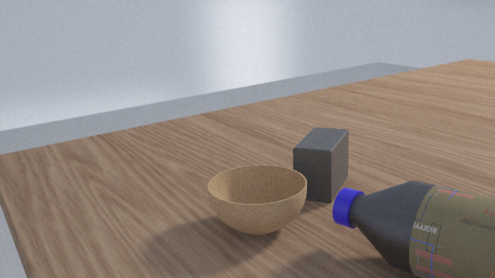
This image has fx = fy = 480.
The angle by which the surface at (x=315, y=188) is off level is 90 degrees.
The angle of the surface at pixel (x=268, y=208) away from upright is 3 degrees.
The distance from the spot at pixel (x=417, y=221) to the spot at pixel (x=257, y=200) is 17 centimeters.
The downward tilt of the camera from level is 18 degrees.
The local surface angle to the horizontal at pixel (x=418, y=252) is 89 degrees.
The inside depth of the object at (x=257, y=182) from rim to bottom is 4 centimeters.
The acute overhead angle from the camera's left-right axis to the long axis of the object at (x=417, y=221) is 41 degrees.
